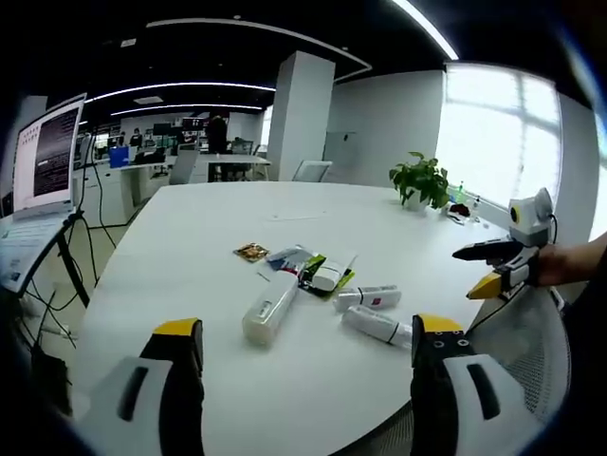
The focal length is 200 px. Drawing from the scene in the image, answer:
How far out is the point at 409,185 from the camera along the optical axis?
101.2 cm

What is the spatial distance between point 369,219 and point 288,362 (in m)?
0.66

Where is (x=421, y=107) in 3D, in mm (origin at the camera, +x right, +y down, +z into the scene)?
(1612, -1701, 2146)

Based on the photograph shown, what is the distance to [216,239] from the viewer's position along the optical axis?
18.31 inches

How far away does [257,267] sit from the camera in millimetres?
388

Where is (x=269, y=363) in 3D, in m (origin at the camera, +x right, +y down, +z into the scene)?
(-0.047, 0.166, 0.202)

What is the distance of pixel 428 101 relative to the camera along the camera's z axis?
6.655 ft

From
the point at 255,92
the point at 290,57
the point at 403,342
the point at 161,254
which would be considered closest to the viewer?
the point at 403,342

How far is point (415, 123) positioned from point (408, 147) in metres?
0.40

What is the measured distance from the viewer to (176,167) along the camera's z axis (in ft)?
5.74

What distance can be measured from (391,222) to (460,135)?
219.3cm

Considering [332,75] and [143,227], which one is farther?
[332,75]

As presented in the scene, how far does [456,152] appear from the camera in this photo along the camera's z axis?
1.89 metres

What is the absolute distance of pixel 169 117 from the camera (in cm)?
438.9

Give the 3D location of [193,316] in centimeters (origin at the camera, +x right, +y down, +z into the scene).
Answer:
(-17.2, 13.3, 24.2)

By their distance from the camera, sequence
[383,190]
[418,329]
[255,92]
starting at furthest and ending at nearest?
1. [255,92]
2. [383,190]
3. [418,329]

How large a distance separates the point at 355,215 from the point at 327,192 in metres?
0.38

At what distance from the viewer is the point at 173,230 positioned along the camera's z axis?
467 mm

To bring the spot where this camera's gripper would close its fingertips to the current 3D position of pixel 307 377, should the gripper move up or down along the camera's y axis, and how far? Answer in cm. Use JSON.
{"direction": "down", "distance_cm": 12.8}

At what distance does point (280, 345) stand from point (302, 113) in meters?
3.13

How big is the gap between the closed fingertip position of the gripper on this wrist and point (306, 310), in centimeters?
19.4

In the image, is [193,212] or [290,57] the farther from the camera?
[290,57]

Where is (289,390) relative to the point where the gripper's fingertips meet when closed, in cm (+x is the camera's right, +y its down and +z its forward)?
(-1.8, 13.3, 4.5)

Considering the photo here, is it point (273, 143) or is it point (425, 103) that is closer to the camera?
point (425, 103)

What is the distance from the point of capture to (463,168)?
1.85m

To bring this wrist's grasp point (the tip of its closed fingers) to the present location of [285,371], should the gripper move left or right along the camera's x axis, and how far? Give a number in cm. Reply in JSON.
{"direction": "left", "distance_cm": 2.5}

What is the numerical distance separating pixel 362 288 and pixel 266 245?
0.25m
